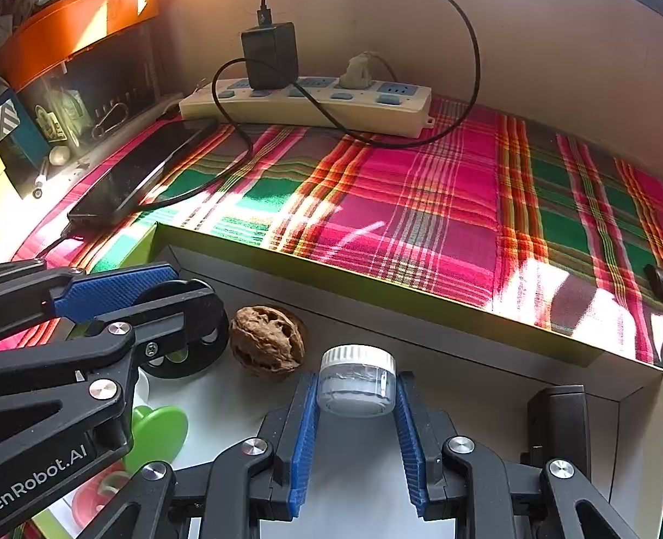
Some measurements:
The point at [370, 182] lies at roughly 218 mm from the camera.
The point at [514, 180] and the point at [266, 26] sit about 259 mm from each other.
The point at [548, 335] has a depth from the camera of 98 mm.
